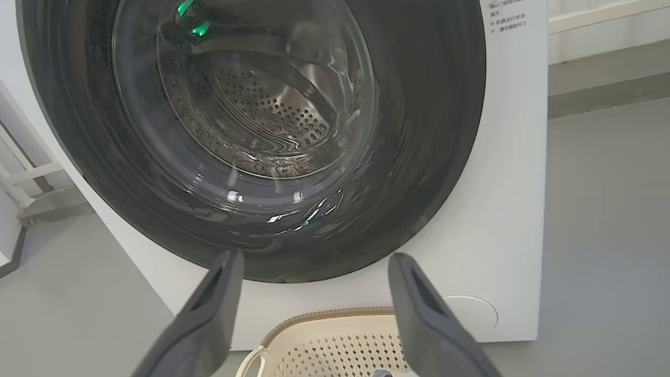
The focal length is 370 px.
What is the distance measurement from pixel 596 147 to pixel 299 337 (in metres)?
0.82

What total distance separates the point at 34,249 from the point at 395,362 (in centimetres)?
148.6

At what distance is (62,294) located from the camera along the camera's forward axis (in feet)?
3.22

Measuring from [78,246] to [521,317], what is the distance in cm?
137.4

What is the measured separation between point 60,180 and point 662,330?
184.5cm

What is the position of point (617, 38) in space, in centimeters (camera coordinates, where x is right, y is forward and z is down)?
(80.4, 110.9, -42.7)

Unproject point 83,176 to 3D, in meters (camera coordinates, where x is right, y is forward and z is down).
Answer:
(-0.308, 0.422, -0.015)

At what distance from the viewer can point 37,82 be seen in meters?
0.36

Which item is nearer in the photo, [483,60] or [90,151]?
[483,60]

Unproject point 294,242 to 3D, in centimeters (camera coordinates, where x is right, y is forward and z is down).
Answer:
(-5.1, 44.4, 6.7)

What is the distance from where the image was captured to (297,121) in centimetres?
43.1

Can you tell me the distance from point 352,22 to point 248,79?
13.9 cm

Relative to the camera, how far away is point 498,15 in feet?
1.02

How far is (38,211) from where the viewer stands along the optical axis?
1.35 metres

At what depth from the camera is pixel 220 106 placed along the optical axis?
43.3cm

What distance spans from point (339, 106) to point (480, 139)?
0.15 m

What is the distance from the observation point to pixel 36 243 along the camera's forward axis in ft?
4.42

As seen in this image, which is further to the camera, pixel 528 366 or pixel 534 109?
pixel 528 366

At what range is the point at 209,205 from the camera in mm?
459

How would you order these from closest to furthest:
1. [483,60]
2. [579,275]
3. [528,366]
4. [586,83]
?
1. [483,60]
2. [528,366]
3. [579,275]
4. [586,83]

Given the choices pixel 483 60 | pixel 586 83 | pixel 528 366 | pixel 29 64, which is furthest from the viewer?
pixel 586 83

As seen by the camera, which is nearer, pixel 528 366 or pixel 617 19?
pixel 528 366

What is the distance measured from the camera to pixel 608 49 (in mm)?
1131
